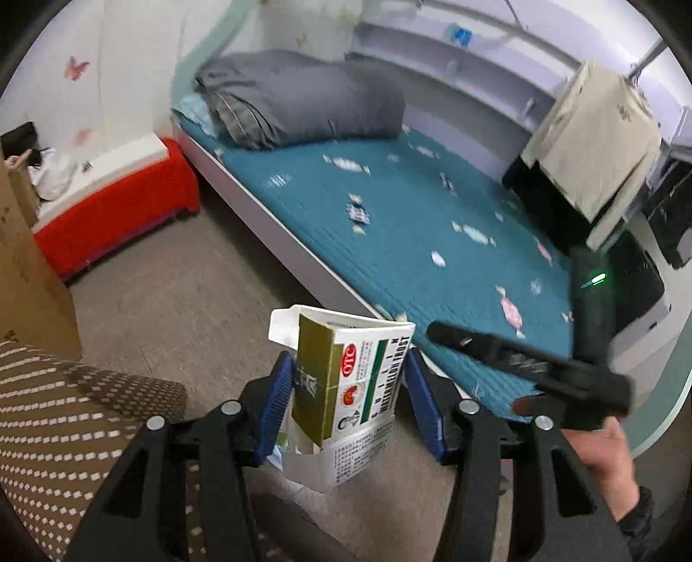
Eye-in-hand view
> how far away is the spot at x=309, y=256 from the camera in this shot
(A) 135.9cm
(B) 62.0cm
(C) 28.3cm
B
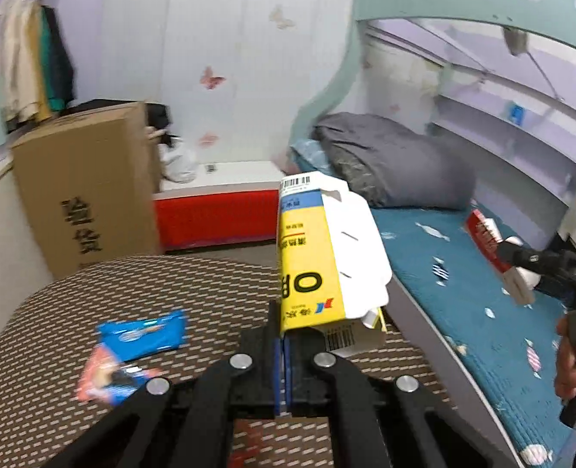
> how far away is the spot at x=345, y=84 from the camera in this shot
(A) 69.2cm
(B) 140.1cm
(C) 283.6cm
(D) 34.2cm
B
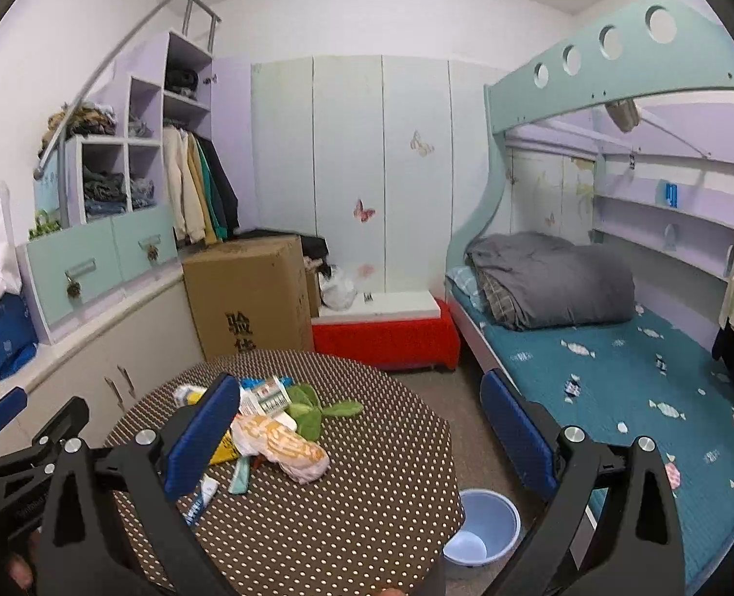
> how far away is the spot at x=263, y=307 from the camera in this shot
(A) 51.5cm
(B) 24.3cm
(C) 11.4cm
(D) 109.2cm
D
